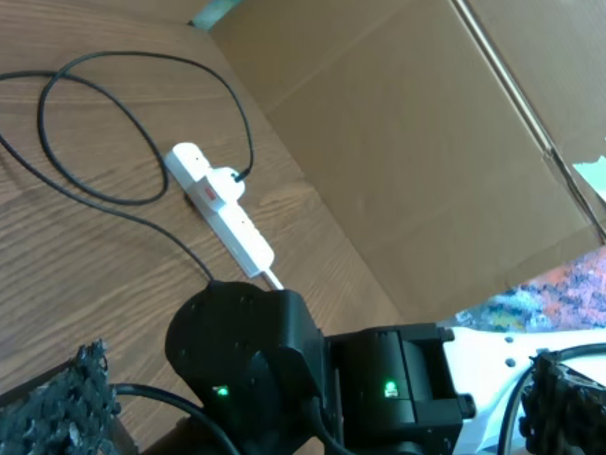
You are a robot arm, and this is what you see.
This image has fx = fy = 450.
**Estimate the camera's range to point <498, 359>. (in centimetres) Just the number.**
26.2

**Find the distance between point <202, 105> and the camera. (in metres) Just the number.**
0.768

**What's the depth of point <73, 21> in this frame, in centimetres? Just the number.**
60.5

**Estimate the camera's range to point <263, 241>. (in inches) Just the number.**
25.4

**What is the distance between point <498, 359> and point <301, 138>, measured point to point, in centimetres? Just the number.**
76.3

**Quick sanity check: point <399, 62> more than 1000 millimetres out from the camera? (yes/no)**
no

